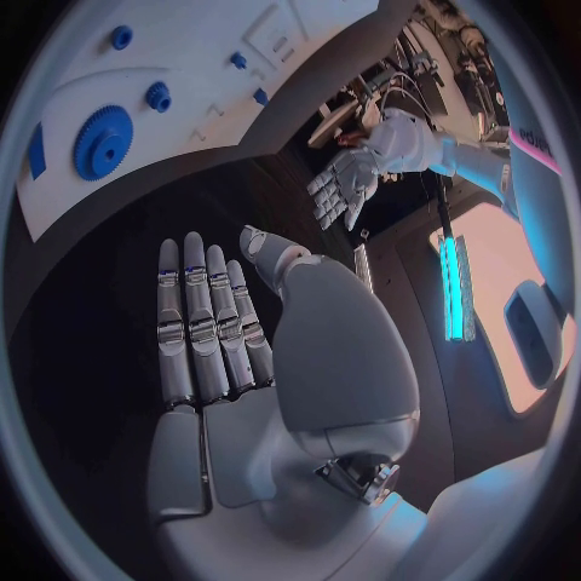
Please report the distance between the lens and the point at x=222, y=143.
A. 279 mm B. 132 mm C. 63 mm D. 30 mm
A

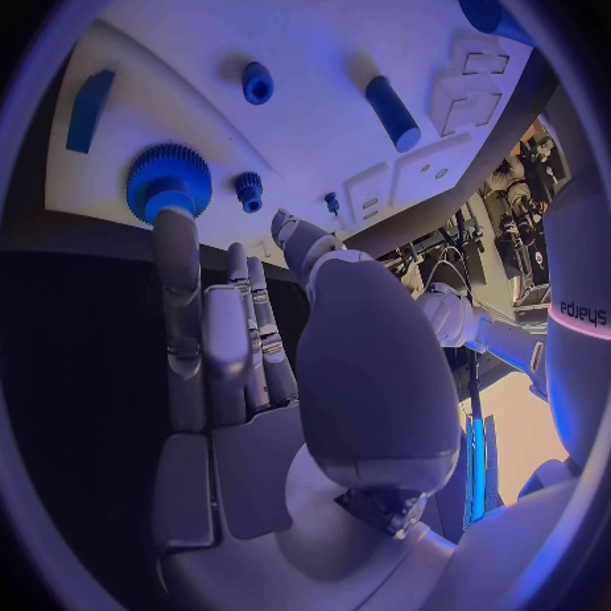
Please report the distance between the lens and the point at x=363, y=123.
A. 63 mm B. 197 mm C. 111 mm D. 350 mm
C

